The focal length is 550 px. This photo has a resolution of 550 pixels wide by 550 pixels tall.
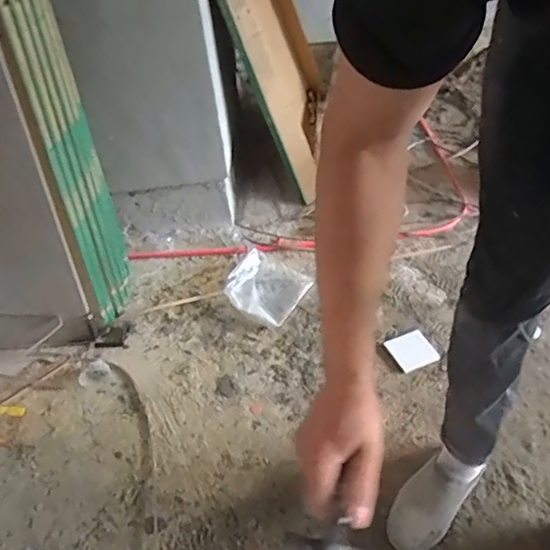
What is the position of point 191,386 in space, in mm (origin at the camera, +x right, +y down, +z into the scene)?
(-202, 270, 1330)

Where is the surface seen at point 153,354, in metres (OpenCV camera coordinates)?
(-0.317, 0.206, 1.423)

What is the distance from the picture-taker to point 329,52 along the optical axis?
103.88 inches

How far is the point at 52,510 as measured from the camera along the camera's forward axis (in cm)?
111.9

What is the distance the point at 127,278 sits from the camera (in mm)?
1585

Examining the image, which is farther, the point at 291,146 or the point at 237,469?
the point at 291,146

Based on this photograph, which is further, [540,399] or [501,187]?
[540,399]

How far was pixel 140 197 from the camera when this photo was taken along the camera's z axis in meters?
1.78

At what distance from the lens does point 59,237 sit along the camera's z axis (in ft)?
4.50

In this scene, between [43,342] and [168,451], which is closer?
[168,451]

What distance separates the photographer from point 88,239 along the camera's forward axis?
1.40 m

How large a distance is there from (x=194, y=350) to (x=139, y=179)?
0.63m

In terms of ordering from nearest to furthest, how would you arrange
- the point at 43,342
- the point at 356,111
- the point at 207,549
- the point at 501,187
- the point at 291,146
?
the point at 356,111 → the point at 501,187 → the point at 207,549 → the point at 43,342 → the point at 291,146

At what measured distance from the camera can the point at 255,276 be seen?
1.59m

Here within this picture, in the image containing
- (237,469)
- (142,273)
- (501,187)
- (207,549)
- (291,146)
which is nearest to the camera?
(501,187)

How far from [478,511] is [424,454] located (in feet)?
0.47

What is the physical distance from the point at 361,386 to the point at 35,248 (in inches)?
41.37

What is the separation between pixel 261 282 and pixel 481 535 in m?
0.85

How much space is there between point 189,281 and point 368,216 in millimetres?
1145

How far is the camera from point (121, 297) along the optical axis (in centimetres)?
155.5

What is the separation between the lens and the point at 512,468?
44.16 inches

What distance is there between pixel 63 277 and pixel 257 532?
0.81 m

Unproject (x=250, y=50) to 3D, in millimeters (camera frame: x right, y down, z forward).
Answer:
(-77, -697, 1701)
